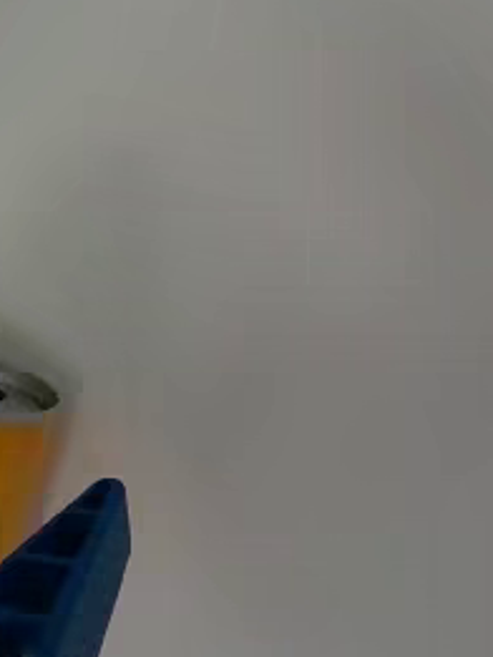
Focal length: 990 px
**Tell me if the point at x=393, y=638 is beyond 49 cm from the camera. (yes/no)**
no

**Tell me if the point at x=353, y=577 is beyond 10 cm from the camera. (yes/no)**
yes

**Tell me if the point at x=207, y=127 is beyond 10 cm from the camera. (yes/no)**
yes

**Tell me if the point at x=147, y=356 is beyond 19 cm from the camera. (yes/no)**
yes

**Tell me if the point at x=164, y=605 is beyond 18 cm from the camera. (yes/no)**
yes

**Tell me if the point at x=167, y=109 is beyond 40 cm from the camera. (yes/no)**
no

